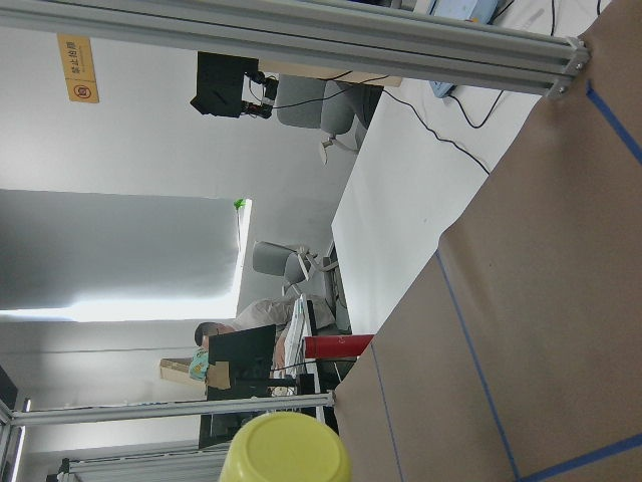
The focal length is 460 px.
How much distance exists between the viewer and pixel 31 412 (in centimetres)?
128.5

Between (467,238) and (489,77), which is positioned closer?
(489,77)

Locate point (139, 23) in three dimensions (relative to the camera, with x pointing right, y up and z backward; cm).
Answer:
(-16.9, 20.0, -42.8)

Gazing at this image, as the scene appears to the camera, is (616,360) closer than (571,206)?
Yes

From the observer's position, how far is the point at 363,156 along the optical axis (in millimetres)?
1563

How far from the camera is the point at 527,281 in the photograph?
0.637 m

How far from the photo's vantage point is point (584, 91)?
0.544 meters

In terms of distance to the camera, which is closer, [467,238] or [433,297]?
[467,238]

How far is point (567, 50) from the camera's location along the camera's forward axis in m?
0.524

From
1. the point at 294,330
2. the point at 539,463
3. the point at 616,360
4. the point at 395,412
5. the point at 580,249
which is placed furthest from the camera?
the point at 294,330

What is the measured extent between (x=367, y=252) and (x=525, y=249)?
867 mm

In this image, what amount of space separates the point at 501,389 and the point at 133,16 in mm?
663

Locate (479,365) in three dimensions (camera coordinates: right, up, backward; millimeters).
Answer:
(251, -200, -738)

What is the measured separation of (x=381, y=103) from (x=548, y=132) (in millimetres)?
870

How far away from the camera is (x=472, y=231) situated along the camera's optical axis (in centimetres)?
76.1

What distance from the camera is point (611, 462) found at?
19.76 inches

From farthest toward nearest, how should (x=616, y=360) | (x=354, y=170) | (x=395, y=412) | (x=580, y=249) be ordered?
1. (x=354, y=170)
2. (x=395, y=412)
3. (x=580, y=249)
4. (x=616, y=360)

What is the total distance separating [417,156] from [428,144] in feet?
0.203

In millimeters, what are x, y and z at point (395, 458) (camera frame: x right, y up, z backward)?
(164, -487, -1033)

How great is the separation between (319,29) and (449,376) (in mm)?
623

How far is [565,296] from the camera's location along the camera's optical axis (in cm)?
57.1

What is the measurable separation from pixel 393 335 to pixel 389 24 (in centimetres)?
73.4

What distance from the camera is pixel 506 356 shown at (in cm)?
67.6
